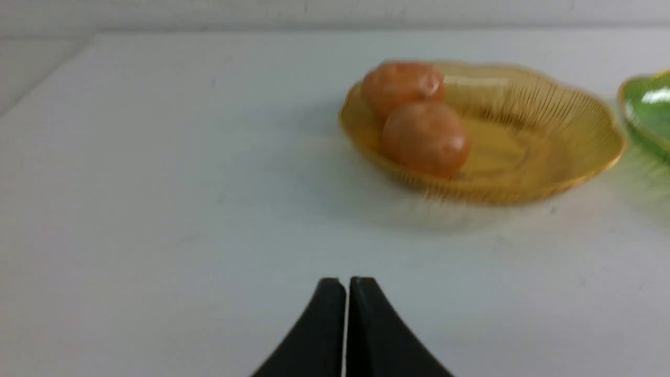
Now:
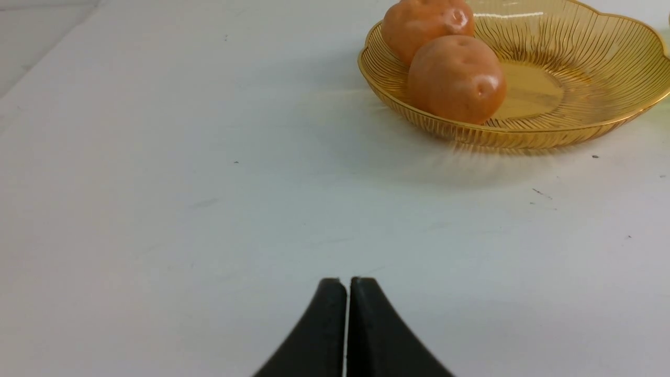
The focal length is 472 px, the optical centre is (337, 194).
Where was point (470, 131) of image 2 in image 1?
[439, 183]
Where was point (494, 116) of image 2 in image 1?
[460, 171]
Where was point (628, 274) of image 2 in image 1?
[580, 321]
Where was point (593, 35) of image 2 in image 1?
[552, 101]
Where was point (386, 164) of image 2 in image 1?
[362, 211]
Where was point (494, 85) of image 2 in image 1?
[459, 145]
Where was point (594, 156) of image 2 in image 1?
[552, 211]
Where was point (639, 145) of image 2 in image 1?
[593, 203]
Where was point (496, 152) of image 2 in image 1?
[463, 203]
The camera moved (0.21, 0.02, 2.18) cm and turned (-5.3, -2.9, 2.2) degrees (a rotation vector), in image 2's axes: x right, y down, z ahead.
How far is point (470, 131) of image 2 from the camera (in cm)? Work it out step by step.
Match in image 1: (439, 183)
Lens distortion: small
With the camera's turn undone = (439, 183) rotated by (5.3, 2.9, -2.2) degrees = (464, 134)
Disparity in x = 464 - 470 = -6 px, too small to triangulate
Depth by eye ≈ 33.2 cm
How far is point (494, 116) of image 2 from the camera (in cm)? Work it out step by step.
Match in image 1: (460, 171)
Lens distortion: small
With the camera's turn undone = (460, 171) rotated by (5.3, 2.9, -2.2) degrees = (485, 121)
Disparity in x = 485 - 494 = -9 px, too small to triangulate
Depth by eye ≈ 39.2 cm
